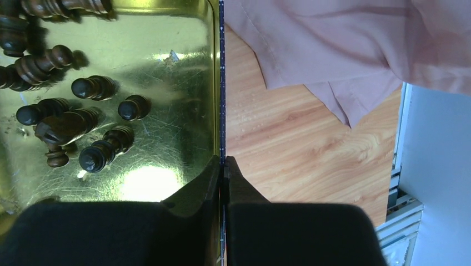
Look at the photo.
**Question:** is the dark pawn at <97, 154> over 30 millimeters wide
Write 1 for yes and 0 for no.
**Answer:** 0

